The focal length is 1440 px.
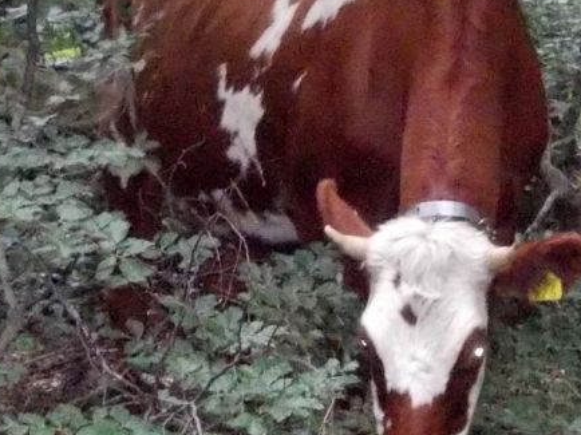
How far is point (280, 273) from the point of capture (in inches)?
211

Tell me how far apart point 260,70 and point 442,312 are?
2.01 meters

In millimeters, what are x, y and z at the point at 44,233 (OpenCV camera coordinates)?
(-754, 49, 4458)

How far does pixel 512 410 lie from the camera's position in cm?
535

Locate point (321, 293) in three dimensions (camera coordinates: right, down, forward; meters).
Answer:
(0.11, 0.25, 4.81)

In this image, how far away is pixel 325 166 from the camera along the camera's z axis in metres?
5.71

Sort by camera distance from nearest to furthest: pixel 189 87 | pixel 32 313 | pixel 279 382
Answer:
pixel 279 382 < pixel 32 313 < pixel 189 87

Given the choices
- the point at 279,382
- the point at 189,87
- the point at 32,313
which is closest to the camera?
the point at 279,382

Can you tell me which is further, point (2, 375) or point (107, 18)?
point (107, 18)

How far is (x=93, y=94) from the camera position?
5.17 m

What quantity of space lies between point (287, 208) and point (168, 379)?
5.35 ft

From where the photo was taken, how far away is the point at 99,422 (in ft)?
14.1

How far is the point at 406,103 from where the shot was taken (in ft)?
17.7

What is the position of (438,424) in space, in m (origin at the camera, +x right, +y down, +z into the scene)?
(0.47, 0.65, 4.53)

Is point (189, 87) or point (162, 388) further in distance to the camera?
point (189, 87)

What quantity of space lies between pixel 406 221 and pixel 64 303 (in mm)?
1176

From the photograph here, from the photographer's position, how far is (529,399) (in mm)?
5595

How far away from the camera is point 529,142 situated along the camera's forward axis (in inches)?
222

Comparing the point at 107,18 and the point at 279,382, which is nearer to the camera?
the point at 279,382

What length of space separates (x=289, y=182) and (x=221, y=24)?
3.52 feet

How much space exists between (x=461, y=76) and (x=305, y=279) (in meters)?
0.95

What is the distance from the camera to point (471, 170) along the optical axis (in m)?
4.97

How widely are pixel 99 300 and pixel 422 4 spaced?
1.93 m
